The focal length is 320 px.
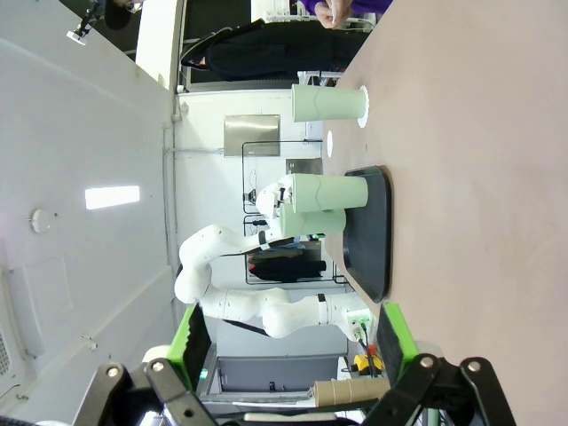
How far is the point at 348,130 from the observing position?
0.826 meters

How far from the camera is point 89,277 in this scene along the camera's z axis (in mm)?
2292

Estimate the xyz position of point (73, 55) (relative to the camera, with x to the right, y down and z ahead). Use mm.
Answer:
(-1598, -1230, 1777)

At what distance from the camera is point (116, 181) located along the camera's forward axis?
2802 mm

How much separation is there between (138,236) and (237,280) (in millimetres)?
1636

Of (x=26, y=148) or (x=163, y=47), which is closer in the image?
(x=26, y=148)

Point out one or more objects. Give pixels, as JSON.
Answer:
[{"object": "bare scalloped white coaster", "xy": [330, 143]}]

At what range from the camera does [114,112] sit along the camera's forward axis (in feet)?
8.580

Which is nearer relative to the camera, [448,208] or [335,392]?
[448,208]

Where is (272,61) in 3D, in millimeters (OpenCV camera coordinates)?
(-118, -1181, 2183)

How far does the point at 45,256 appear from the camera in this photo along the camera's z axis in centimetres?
172.9

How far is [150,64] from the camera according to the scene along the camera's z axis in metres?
3.547

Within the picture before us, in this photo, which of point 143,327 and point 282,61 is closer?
point 282,61

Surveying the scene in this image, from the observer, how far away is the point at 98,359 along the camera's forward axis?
2249 millimetres

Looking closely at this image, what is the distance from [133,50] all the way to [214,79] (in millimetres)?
1234

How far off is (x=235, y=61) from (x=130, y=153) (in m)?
1.621

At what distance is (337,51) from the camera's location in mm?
2194

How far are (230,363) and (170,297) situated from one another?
152.4 cm
